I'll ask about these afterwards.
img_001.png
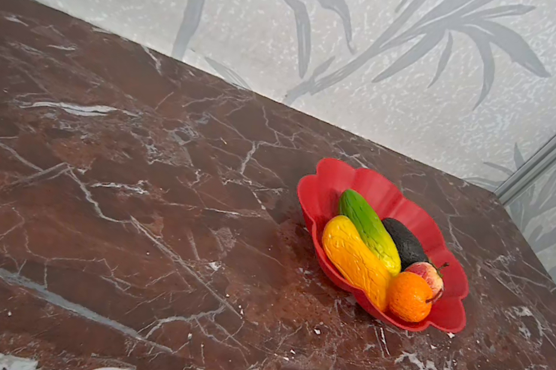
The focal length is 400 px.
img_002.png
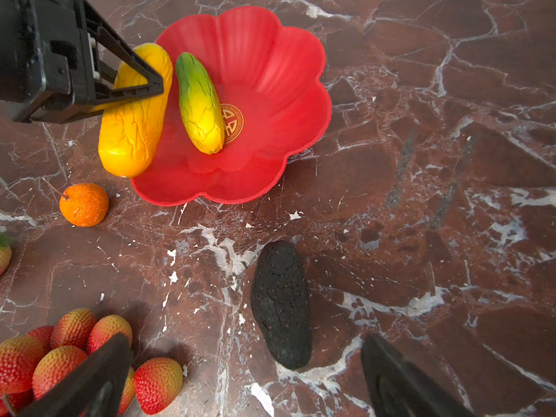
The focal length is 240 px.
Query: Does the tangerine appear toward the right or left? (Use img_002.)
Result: left
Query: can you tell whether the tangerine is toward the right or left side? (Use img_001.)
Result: right
